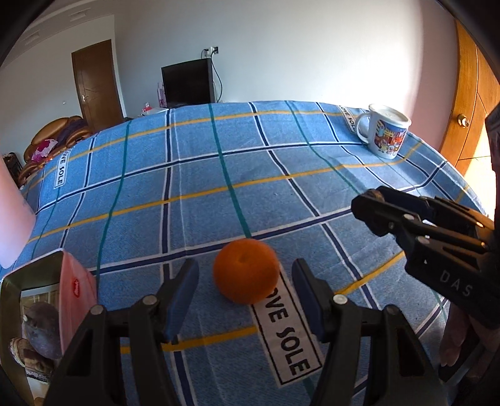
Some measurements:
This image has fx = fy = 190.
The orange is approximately 0.04 metres in width.
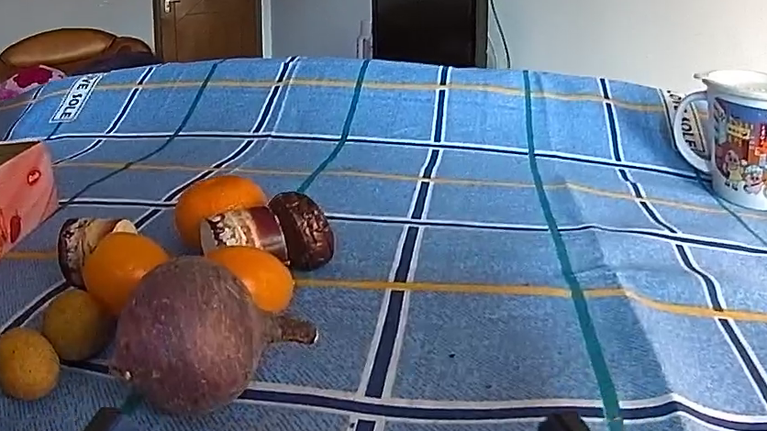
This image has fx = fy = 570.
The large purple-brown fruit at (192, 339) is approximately 0.04 metres in width.
